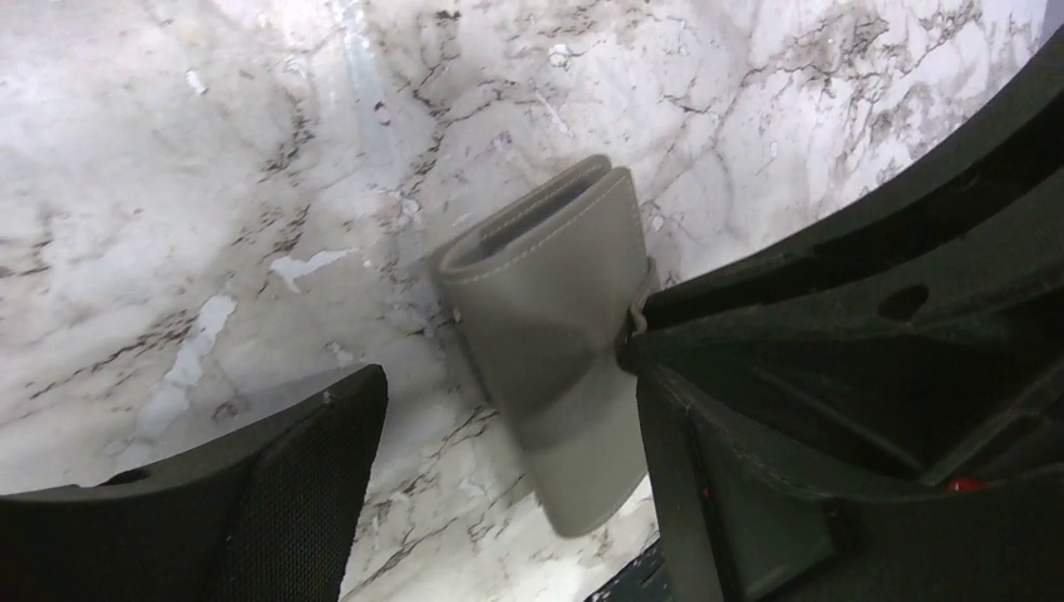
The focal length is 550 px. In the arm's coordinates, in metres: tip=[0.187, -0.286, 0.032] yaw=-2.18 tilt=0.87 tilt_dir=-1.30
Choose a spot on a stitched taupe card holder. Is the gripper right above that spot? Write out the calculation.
Stitched taupe card holder: pixel (548, 270)
Going straight down, the gripper lands at: (494, 367)
Error right in the picture: about 0.014 m
Error up in the picture: about 0.028 m
Picture right, in the arm's axes = (cos(yaw), sin(yaw)) = (cos(-2.18), sin(-2.18)) = (-0.572, -0.820)
Picture up, in the arm's axes = (-sin(yaw), cos(yaw)) = (0.820, -0.572)
Move = error right * picture right + error up * picture up = 0.014 * (-0.572, -0.820) + 0.028 * (0.820, -0.572) = (0.015, -0.027) m
Target = tip + move = (0.187, -0.286) + (0.015, -0.027) = (0.202, -0.313) m
Length of the move = sqrt(0.015^2 + (-0.027)^2) = 0.031 m
Lined up (within 0.02 m)? 0.031 >= 0.02, so no
